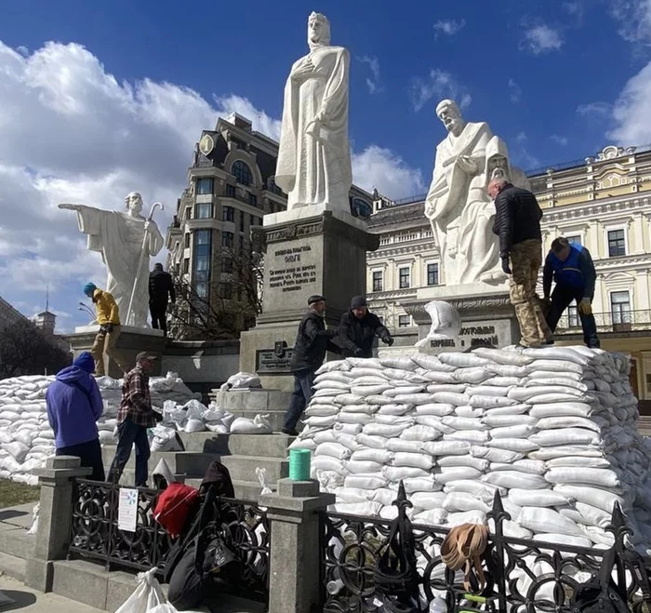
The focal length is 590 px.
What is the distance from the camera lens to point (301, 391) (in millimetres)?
6707

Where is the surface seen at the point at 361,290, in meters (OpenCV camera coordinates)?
(0.60, -0.26, 9.79)

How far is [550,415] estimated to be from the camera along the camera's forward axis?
14.9ft

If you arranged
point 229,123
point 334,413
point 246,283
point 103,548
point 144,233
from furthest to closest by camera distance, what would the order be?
point 229,123 > point 246,283 > point 144,233 > point 334,413 > point 103,548

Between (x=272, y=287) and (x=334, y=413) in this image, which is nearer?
(x=334, y=413)

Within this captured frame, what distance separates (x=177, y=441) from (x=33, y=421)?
12.6 feet

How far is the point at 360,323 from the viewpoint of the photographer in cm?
682

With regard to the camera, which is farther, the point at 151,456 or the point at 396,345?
the point at 396,345

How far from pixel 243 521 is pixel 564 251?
169 inches

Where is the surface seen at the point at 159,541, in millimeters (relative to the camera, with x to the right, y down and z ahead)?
(-1132, 1604, 4004)

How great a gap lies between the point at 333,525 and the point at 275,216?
6720mm

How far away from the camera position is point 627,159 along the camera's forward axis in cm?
3756

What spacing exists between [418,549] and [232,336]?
2150 cm

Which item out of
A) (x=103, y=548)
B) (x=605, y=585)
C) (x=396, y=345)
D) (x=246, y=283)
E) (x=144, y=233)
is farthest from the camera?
(x=246, y=283)

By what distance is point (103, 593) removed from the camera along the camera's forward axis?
13.5 ft

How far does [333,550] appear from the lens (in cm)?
346

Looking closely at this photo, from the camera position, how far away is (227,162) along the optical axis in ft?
193

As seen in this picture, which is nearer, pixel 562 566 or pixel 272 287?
pixel 562 566

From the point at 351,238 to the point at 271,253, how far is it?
1334 mm

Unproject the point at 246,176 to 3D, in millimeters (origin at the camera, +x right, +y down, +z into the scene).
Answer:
(-8179, -13551, 61125)

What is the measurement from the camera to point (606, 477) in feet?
13.5

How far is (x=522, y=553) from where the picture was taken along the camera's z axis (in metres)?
2.76

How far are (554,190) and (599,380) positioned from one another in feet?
122
